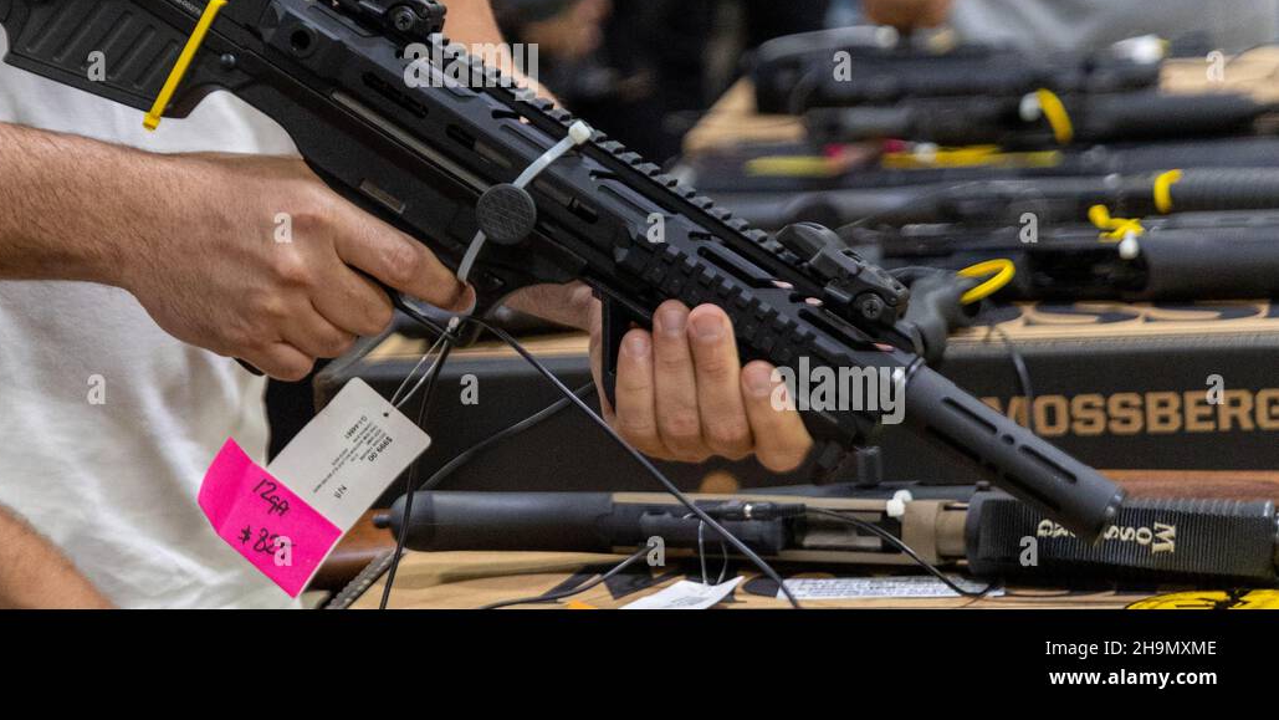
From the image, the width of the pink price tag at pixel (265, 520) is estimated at 0.04 metres.
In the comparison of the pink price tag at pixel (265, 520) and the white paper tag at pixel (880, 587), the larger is the white paper tag.
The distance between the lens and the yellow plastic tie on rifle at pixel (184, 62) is 1.57 metres.
